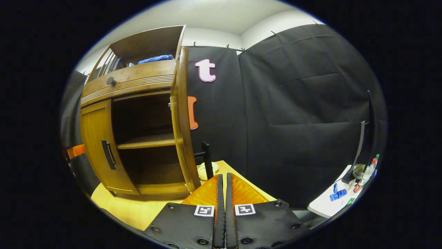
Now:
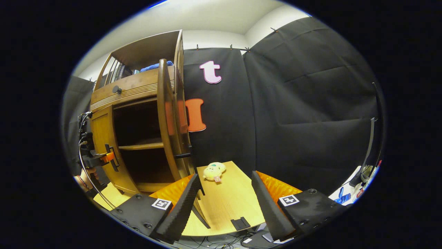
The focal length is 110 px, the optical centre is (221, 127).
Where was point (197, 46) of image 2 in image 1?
[194, 43]
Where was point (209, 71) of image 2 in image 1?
[204, 69]
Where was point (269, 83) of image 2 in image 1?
[263, 85]
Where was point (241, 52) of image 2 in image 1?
[237, 53]
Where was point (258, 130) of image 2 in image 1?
[249, 130]
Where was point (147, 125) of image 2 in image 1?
[139, 122]
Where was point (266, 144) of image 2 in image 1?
[257, 143]
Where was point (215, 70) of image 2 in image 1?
[210, 68]
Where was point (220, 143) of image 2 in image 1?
[211, 142]
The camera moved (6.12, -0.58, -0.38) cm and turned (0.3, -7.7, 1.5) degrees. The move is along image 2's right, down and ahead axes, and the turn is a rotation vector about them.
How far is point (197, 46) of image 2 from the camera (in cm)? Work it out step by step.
Same point in image 1: (194, 43)
Lens distortion: too large to triangulate
Depth ≈ 91.8 cm
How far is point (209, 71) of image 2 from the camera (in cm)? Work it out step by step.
Same point in image 1: (204, 69)
Lens distortion: too large to triangulate
Depth ≈ 96.5 cm
